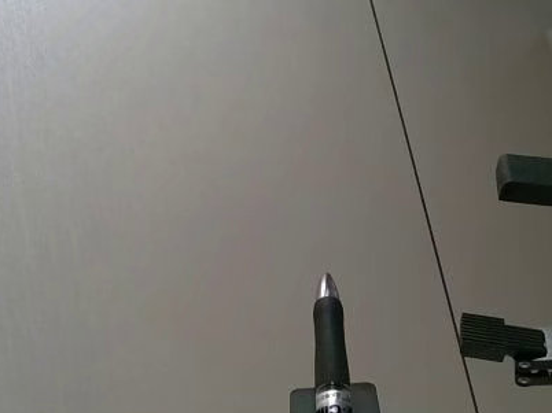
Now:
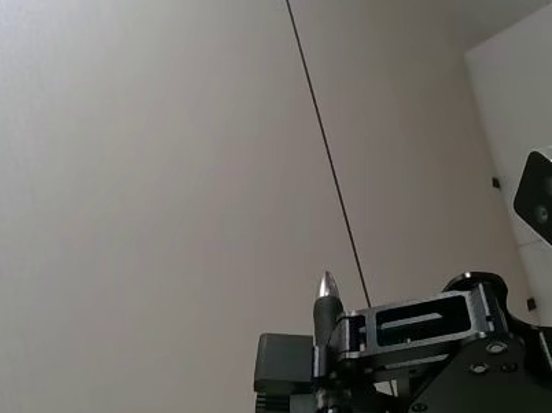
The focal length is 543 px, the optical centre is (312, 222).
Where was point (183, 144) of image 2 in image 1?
[263, 121]
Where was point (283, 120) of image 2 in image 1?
[361, 98]
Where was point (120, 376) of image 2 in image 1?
[204, 345]
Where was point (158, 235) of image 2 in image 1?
[240, 210]
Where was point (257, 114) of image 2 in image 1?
[335, 92]
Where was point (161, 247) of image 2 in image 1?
[242, 222]
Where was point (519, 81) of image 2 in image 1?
out of view
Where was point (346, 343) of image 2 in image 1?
moved
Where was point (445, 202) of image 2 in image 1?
hidden
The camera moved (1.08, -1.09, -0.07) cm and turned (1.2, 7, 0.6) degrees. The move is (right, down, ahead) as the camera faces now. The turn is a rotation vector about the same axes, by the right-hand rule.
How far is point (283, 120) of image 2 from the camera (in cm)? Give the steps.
Match in image 1: (361, 98)
Lens distortion: small
Without the rotation = (361, 98) rotated by (-1.2, -7, -0.6) degrees = (293, 110)
Shift in x = 293 - 283 = 10 px
Pixels from centre = 293 - 312 = -19 px
Depth = (focal length * move right - pixels from centre * move ahead) / shift = (543 * 1.08 - (-19) * (-0.07)) / 10 = (586.44 - 1.33) / 10 = 585.11 / 10 = 58.5 cm
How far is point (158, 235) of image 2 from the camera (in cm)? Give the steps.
Match in image 1: (240, 210)
Lens distortion: small
Without the rotation = (240, 210) rotated by (-1.2, -7, -0.6) degrees = (171, 222)
Shift in x = 171 - 158 = 13 px
Pixels from centre = 171 - 312 = -141 px
Depth = (focal length * move right - pixels from centre * move ahead) / shift = (543 * 1.08 - (-141) * (-0.07)) / 13 = (586.44 - 9.87) / 13 = 576.57 / 13 = 44.4 cm
